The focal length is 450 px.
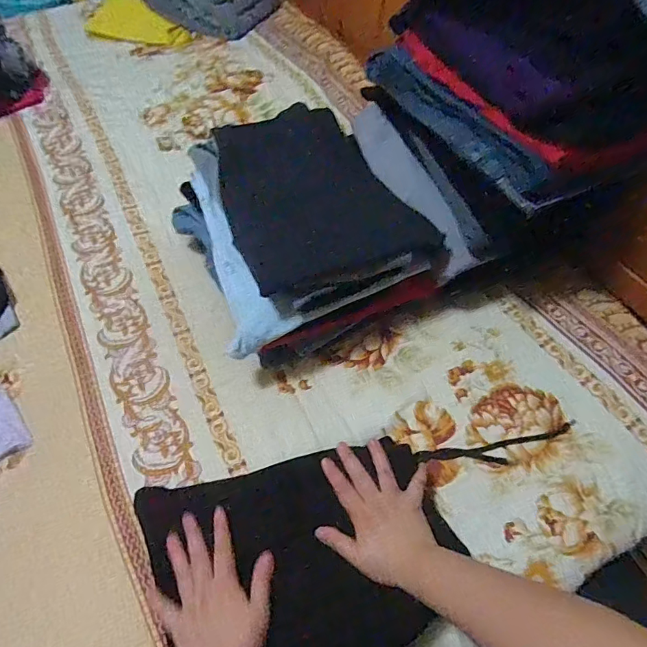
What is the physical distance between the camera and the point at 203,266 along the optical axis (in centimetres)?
77.0

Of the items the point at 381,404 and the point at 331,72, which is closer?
the point at 381,404

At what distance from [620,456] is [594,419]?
51mm

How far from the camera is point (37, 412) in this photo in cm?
61.7

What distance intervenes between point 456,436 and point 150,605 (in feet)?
1.318

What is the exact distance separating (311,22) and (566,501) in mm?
1276

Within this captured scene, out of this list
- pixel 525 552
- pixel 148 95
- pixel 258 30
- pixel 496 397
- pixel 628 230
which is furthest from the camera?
pixel 258 30

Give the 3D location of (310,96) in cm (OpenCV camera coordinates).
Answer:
(-3.0, -50.6, 101.2)

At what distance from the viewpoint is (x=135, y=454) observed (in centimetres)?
57.9

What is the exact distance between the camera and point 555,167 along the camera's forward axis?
53.1 centimetres

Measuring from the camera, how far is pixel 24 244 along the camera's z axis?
777 millimetres

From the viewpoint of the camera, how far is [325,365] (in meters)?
0.668

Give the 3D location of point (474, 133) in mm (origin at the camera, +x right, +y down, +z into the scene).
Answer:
(192, -242, 577)

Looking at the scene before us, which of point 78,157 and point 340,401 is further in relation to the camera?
point 78,157

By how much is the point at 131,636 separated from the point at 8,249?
2.091 ft

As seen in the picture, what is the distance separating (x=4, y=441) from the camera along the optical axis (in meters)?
0.596

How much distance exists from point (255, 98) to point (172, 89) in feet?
0.645

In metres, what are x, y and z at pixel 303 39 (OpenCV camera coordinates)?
(-0.052, -0.744, 1.192)

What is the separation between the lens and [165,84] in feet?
3.461

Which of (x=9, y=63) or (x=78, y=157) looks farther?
(x=9, y=63)

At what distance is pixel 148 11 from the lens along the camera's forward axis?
1223 millimetres

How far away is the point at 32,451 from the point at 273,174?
49.6cm

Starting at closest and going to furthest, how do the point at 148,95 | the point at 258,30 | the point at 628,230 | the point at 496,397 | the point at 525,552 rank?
1. the point at 525,552
2. the point at 496,397
3. the point at 628,230
4. the point at 148,95
5. the point at 258,30
